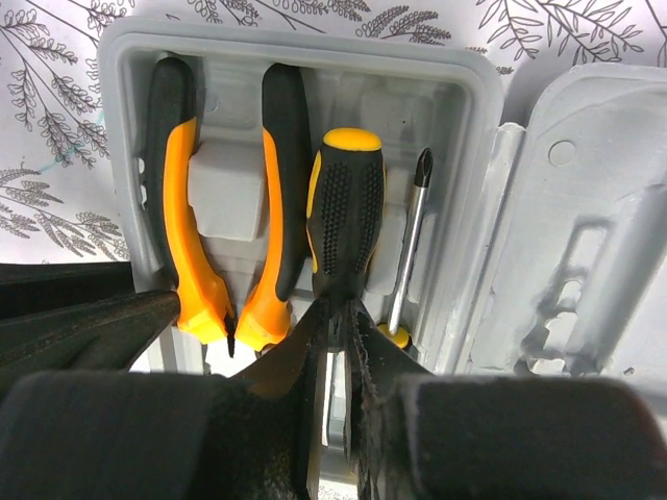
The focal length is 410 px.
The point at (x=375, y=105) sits 134 millimeters from the camera.
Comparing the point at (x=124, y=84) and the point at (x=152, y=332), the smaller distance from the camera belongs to the point at (x=124, y=84).
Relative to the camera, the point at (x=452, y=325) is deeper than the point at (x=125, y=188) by 36 millimeters.
